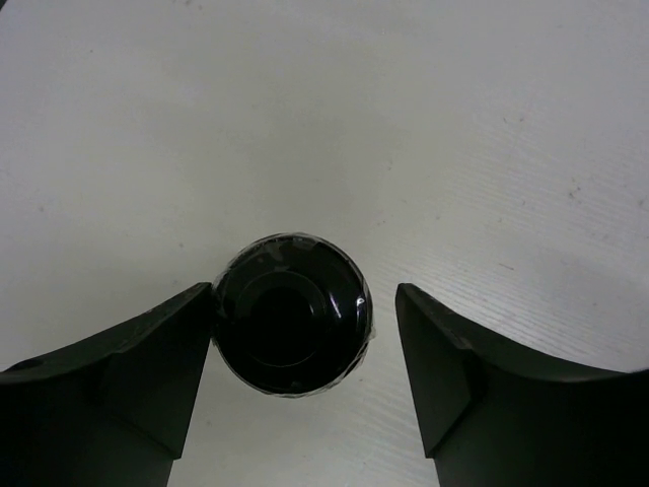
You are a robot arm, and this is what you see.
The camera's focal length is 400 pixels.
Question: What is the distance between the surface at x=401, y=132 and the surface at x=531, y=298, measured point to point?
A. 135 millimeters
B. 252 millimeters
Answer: A.

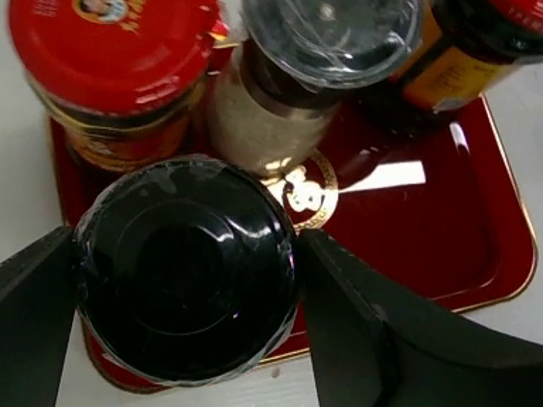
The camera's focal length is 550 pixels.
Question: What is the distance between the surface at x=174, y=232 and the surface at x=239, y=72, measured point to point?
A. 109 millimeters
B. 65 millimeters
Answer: A.

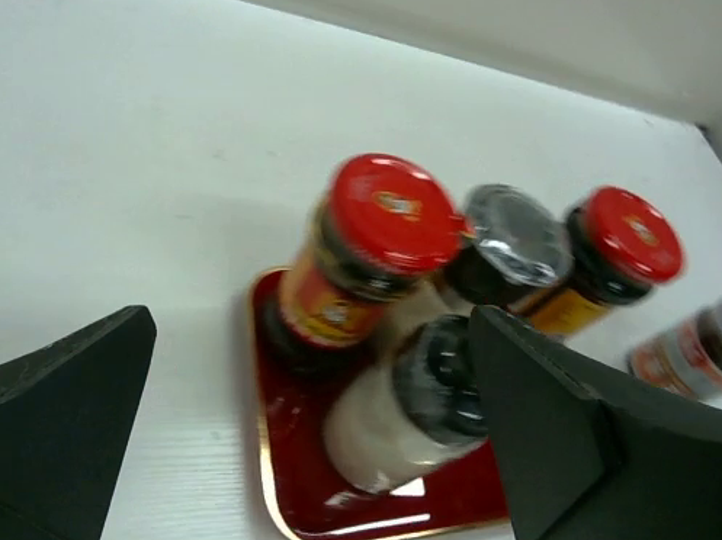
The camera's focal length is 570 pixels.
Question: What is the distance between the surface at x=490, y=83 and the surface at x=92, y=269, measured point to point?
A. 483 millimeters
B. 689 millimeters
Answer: A.

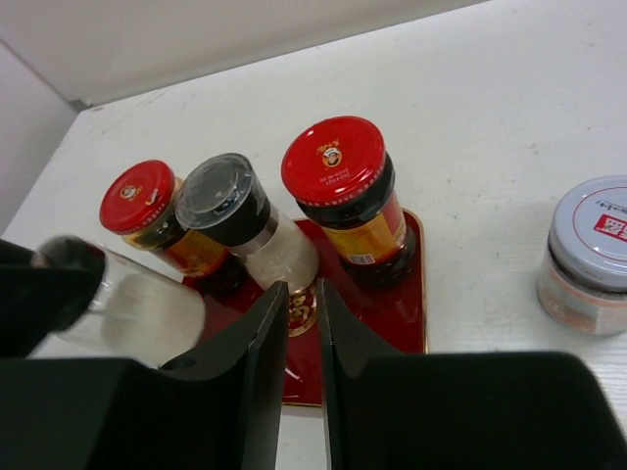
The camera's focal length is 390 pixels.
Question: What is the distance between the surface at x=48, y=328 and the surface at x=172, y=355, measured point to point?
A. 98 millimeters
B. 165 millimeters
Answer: A.

